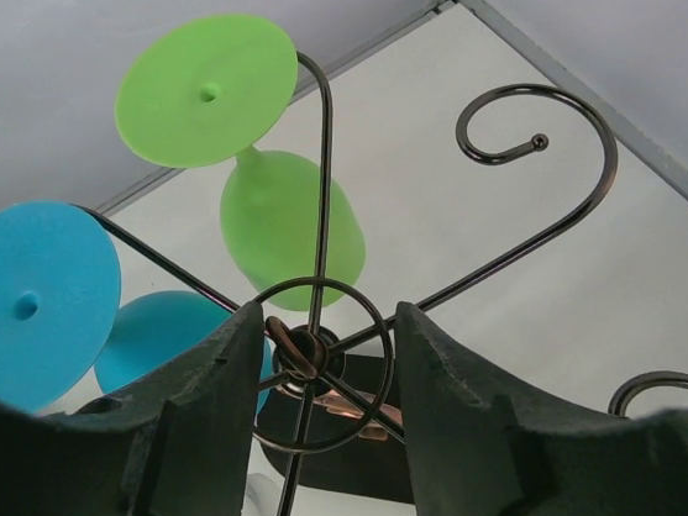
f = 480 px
please estimate depth for pixel (339, 82)
Roughly is fine. Tell me briefly.
The image puts pixel (339, 82) at a depth of 0.61 meters.

please estimate depth for pixel (204, 269)
Roughly is fine. Tell me briefly.
The image puts pixel (204, 269) at a depth of 0.53 meters.

please estimate depth for pixel (526, 30)
Roughly is fine. Tell me briefly.
The image puts pixel (526, 30) at a depth of 0.60 meters.

please estimate depth for pixel (497, 317)
Roughly is fine. Tell me briefly.
The image puts pixel (497, 317) at a depth of 0.47 meters.

please estimate depth for pixel (640, 253)
Roughly is fine. Tell me briefly.
The image puts pixel (640, 253) at a depth of 0.47 meters.

